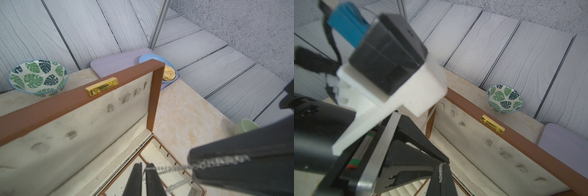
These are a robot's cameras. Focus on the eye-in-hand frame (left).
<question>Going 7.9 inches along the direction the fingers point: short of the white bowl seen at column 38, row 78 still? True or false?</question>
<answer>true</answer>
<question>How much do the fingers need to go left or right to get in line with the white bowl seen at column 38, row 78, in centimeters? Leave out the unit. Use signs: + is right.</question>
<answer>-29.6</answer>
